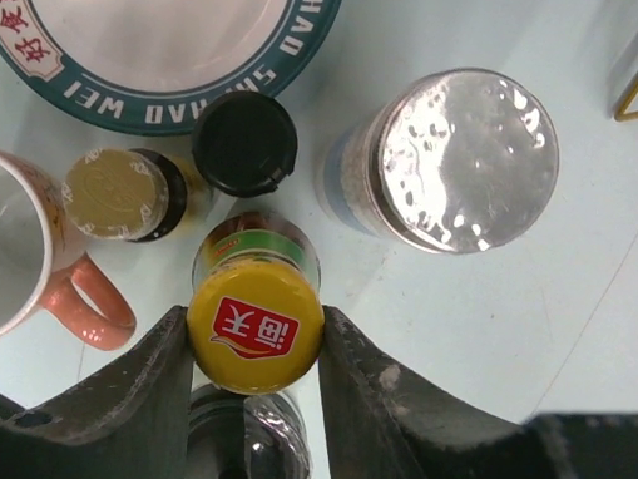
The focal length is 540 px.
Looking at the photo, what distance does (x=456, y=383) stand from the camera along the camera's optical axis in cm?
33.4

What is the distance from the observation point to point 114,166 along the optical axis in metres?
0.153

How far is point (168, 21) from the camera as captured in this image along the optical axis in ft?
0.959

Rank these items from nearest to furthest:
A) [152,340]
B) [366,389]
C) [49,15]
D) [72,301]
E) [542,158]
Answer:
[366,389], [152,340], [542,158], [72,301], [49,15]

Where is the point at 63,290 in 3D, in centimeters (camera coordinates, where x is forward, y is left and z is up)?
(21.9, 10.9, -2.2)

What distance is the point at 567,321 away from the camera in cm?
34.0

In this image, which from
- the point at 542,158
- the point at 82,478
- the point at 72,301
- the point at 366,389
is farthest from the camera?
the point at 72,301

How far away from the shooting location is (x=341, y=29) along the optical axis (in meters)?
0.311

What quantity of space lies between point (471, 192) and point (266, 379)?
0.291 ft

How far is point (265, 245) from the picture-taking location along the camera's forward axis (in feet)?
0.543

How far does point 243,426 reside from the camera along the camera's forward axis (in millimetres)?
203

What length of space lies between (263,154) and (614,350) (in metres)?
0.264

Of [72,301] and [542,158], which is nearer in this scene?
[542,158]

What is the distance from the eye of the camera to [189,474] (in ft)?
0.656

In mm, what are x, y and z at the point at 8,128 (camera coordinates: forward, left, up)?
(289, 176, 63)

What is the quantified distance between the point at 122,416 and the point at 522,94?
0.491 ft

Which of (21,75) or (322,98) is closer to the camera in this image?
(21,75)

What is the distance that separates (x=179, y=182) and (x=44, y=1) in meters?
0.165

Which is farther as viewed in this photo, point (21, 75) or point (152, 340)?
point (21, 75)

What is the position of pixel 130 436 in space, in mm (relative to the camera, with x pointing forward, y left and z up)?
(68, 25, -26)

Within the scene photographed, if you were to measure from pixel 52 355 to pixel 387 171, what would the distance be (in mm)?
238

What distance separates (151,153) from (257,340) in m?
0.110

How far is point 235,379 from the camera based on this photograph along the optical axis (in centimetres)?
12.4
